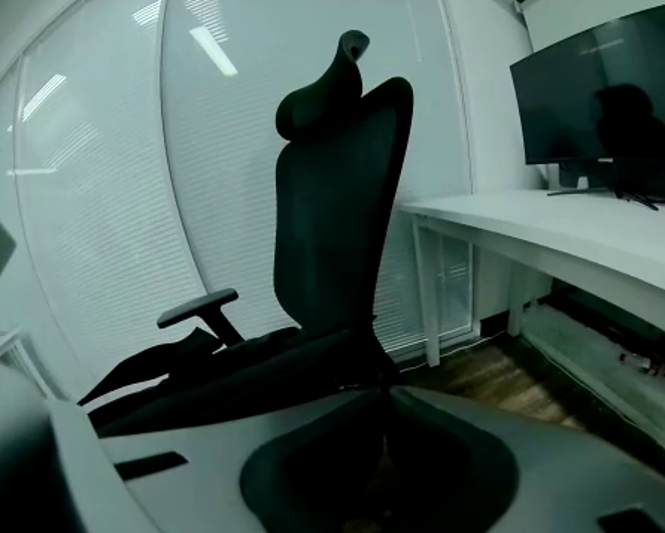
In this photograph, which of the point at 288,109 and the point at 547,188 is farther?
the point at 547,188

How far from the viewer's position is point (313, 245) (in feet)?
1.710

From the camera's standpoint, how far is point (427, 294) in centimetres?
91.0

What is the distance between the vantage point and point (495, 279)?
0.999 m

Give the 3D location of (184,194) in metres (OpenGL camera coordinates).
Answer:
(-0.605, 0.283, -0.852)

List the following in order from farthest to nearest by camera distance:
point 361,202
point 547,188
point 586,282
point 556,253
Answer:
point 547,188
point 361,202
point 556,253
point 586,282

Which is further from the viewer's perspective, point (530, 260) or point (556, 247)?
point (530, 260)

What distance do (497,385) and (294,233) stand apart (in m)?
1.049

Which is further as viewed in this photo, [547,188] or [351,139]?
[547,188]

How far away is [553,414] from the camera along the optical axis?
1.708ft

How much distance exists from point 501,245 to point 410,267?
636mm

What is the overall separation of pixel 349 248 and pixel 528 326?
1.254m

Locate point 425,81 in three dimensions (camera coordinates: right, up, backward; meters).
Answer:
(0.353, 0.794, -0.748)

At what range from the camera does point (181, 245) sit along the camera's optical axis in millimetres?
903

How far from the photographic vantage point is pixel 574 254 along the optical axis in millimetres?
168

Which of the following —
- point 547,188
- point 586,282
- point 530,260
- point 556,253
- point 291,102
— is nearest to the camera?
point 586,282

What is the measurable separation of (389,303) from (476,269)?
19.06 inches

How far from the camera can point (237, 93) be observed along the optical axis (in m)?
0.752

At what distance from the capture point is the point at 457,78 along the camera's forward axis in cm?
73.6

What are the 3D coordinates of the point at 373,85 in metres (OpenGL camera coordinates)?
(0.131, 0.724, -0.761)

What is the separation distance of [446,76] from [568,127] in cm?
58.3

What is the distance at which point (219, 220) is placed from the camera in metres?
0.885

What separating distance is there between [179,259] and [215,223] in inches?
9.15
